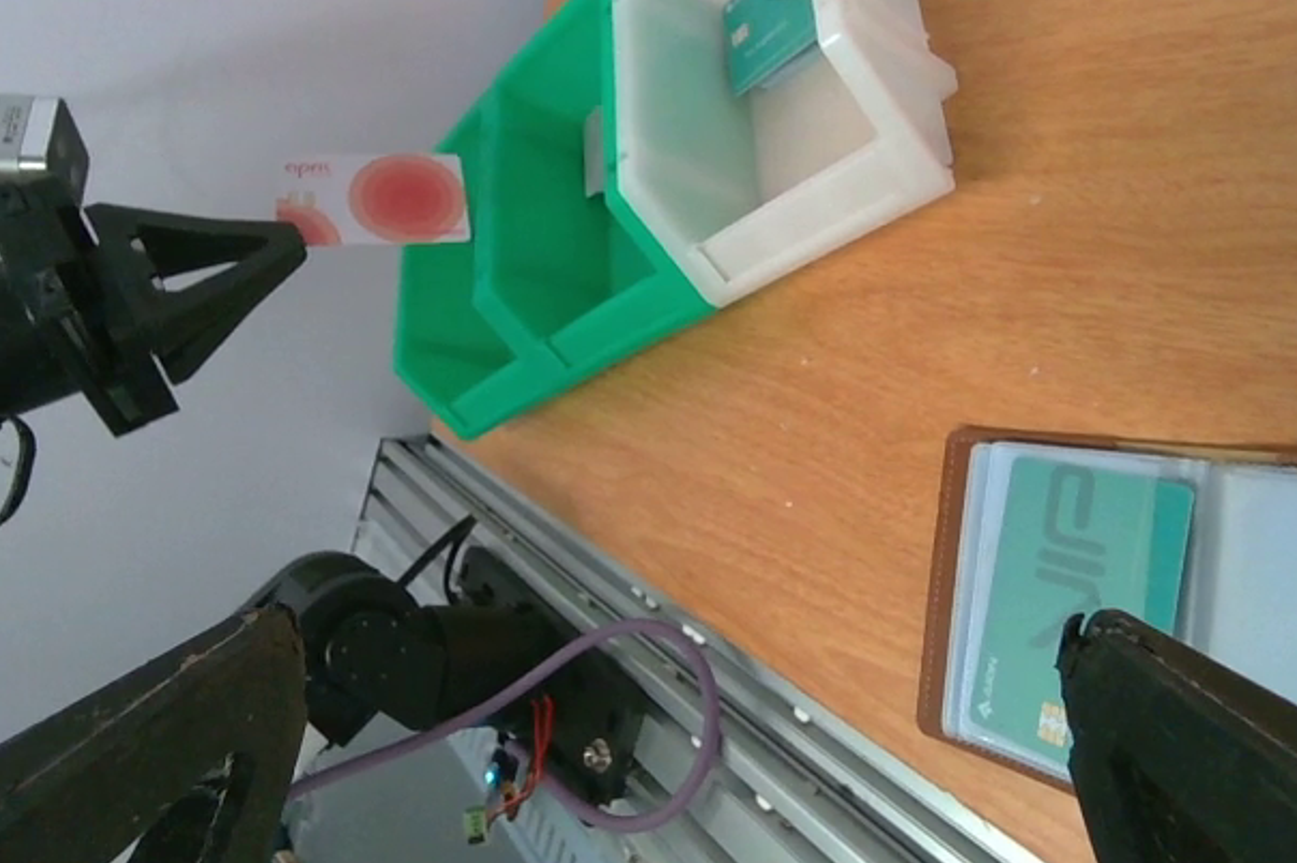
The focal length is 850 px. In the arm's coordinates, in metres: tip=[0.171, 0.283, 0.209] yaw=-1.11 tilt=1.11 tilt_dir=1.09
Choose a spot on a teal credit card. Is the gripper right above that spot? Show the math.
Teal credit card: at (1094, 535)
Spot straight below the gripper: (1255, 663)
Gap right in the picture: about -0.036 m
Gap up in the picture: about 0.036 m
Picture right, in the arm's axes = (cos(yaw), sin(yaw)) = (cos(-1.11), sin(-1.11)) = (0.445, -0.896)
Picture up, in the arm's axes = (-sin(yaw), cos(yaw)) = (0.896, 0.445)
Move = gap right * picture right + gap up * picture up = -0.036 * (0.445, -0.896) + 0.036 * (0.896, 0.445) = (0.016, 0.048) m
Goal = tip + move = (0.171, 0.283) + (0.016, 0.048) = (0.187, 0.331) m
Length of the move = sqrt(0.016^2 + 0.048^2) = 0.051 m
Lined up (within 0.02 m)? 0.051 >= 0.02, so no
